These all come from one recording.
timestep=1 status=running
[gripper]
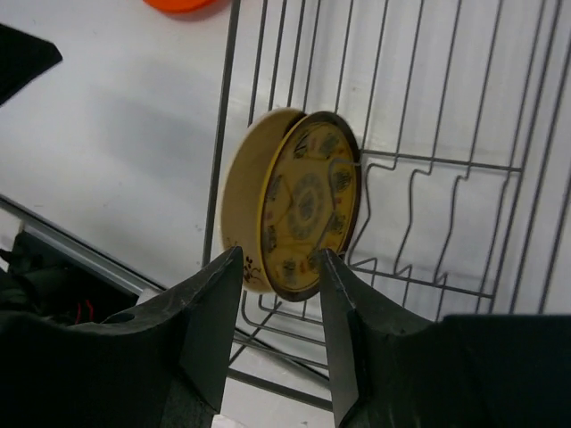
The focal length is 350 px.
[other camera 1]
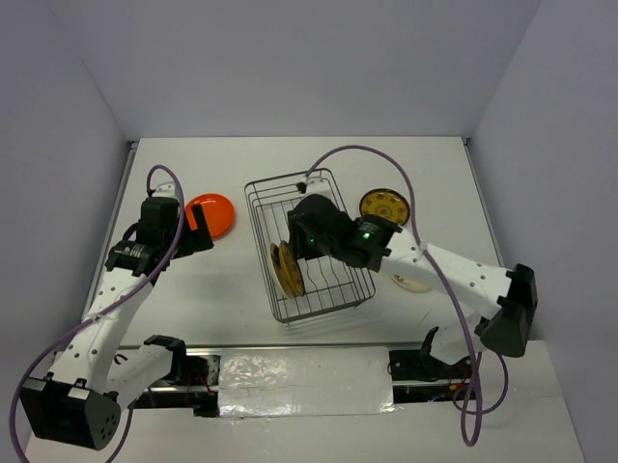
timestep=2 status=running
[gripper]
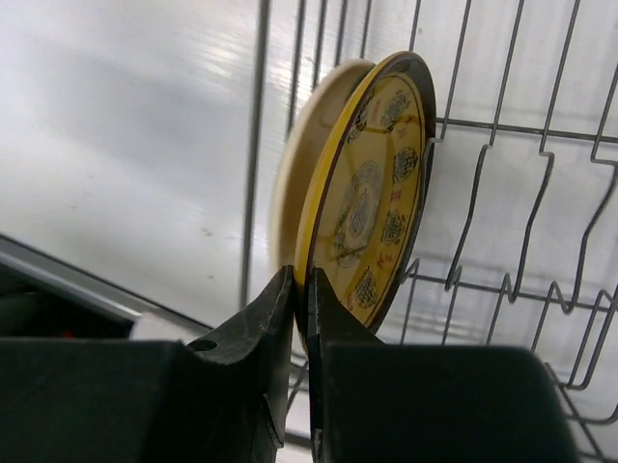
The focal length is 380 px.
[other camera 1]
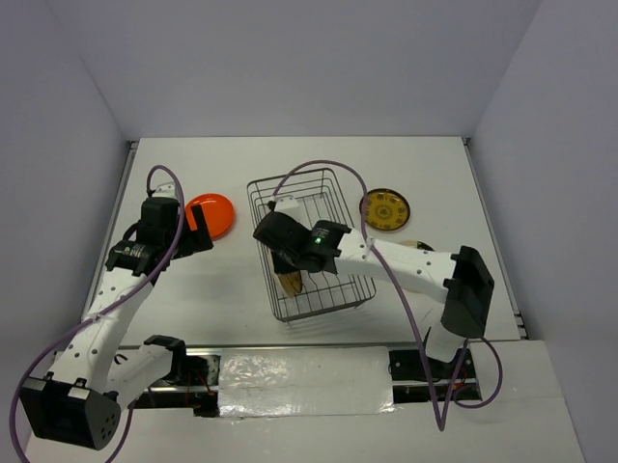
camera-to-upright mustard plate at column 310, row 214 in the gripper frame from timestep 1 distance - 27.4 centimeters
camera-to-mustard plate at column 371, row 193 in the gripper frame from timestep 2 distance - 19.9 centimeters
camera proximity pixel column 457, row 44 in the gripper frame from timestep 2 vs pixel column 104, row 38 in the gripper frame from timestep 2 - pixel column 457, row 44 in the gripper frame from timestep 2
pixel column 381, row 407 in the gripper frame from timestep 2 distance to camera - 3.0 centimeters
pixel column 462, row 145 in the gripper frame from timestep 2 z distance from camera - 26.6 centimeters
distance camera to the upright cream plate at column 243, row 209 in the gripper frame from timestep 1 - 22.4 centimeters
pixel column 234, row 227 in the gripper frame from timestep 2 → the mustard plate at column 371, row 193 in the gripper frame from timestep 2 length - 15.1 centimeters
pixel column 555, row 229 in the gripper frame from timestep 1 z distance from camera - 29.5 centimeters
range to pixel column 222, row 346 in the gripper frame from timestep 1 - 10.9 centimeters
